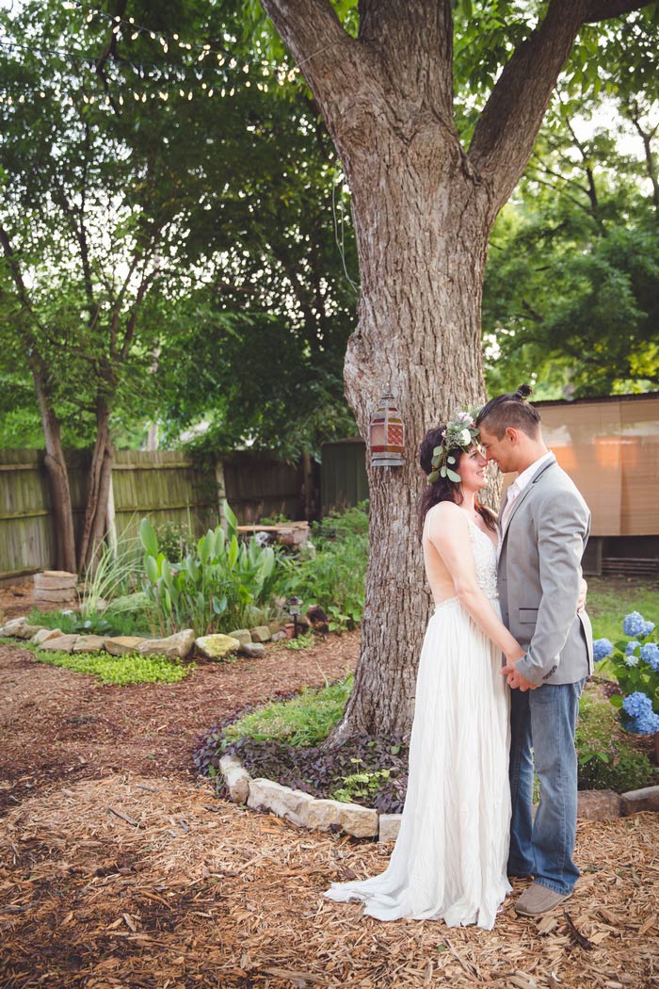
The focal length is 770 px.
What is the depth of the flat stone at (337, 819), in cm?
348.2
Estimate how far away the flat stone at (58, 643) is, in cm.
709.4
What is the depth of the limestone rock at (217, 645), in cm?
679.7
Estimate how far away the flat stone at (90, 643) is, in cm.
701.6
